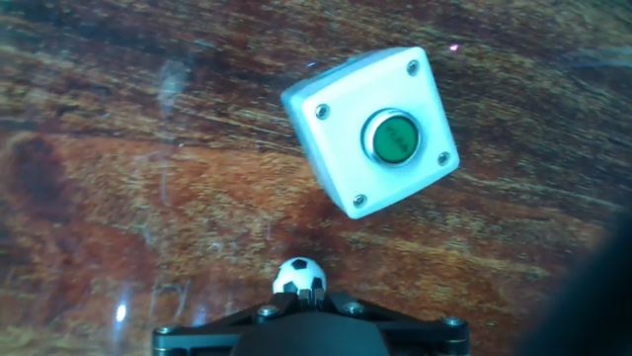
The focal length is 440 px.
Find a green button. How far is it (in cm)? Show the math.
Location: (396, 138)
Endpoints: (378, 156), (412, 123)
Apparent size = √((412 - 378)² + (156 - 123)²) = 47 px
Actual size ≈ 2.3 cm
Distance from the camera = focal length · actual size / apparent size = 440 · 2.3 / 47 = 21.5 cm
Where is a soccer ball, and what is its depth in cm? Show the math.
Location: (301, 275)
Endpoints: (277, 275), (324, 273)
Apparent size = √((324 - 277)² + (275 - 273)²) = 47 px
Actual size ≈ 3.1 cm
Distance from the camera = focal length · actual size / apparent size = 440 · 3.1 / 47 = 29.0 cm
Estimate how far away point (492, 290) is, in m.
0.364
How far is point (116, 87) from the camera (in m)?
0.264
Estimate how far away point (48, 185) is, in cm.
26.7
